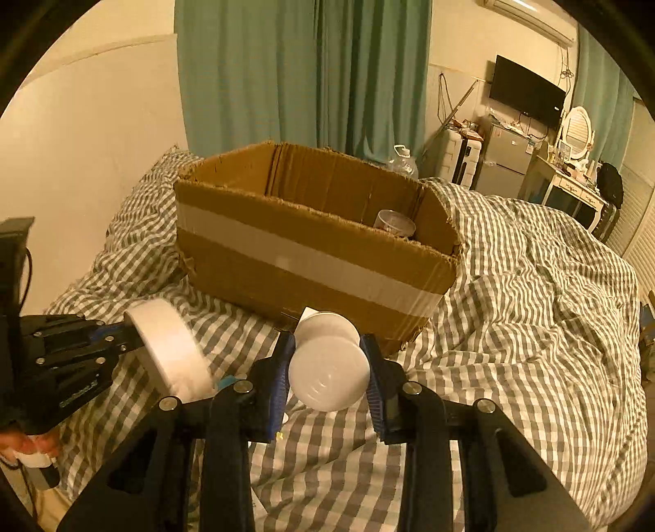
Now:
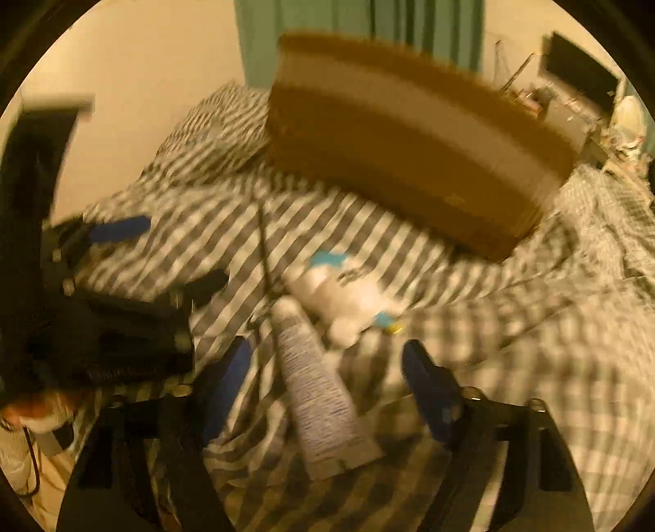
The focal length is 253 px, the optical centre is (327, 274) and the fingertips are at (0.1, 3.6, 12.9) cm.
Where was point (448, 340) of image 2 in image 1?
[315, 443]
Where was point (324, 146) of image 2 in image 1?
[224, 283]
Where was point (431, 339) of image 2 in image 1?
[302, 442]
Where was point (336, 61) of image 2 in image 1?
[218, 214]
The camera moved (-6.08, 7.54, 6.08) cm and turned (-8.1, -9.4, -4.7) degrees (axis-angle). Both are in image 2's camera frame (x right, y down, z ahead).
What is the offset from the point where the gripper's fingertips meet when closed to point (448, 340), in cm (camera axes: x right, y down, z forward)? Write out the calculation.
Same point in image 1: (315, 443)
Lens distortion: too large to triangulate
Estimated depth ≈ 13.3 cm
Right of the camera ≈ 7.1 cm
Down from the camera ≈ 3.9 cm
From the fingertips = (right, down, depth) - fingertips = (7.1, 3.9, 13.3) - (0.1, 3.6, 12.9) = (7.0, 0.3, 0.4) cm
If I closed now, would that point be between the fingertips? no
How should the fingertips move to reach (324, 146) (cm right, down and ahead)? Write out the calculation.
Same point in image 1: (224, 283)
Lens distortion: too large to triangulate
Estimated depth ≈ 19.9 cm
Right of the camera ≈ -0.3 cm
Down from the camera ≈ -11.1 cm
From the fingertips = (right, down, depth) - fingertips = (-0.3, -11.1, 19.9) - (0.1, 3.6, 12.9) = (-0.4, -14.7, 7.0) cm
If I closed now, would that point be between the fingertips? no
